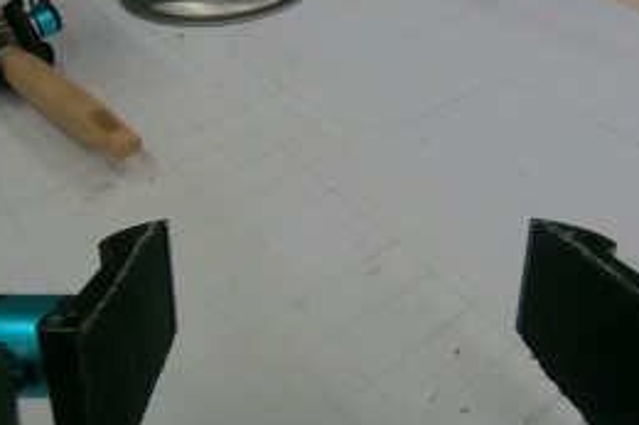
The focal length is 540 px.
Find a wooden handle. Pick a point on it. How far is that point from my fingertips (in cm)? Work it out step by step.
Where the fingertips would meet: at (333, 266), depth: about 11.2 cm
Wooden handle: at (55, 94), depth: about 26.6 cm
Ahead = object depth - fingertip depth = 26.6 - 11.2 = 15.4 cm
Right of the fingertips: about -12.7 cm
Down from the fingertips: about -7.7 cm
Distance = sqrt(ahead^2 + right^2 + down^2) = sqrt(15.4^2 + (-12.7)^2 + (-7.7)^2) = 21.4 cm
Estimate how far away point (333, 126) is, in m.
0.27
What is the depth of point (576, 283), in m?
0.09
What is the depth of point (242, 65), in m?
0.32
